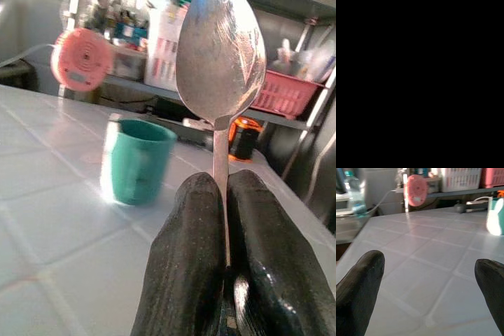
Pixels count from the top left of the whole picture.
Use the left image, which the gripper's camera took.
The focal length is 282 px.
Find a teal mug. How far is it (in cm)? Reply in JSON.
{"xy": [136, 170], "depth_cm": 32.3}
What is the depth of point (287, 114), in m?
0.879
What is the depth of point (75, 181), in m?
0.379
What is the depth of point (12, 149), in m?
0.419
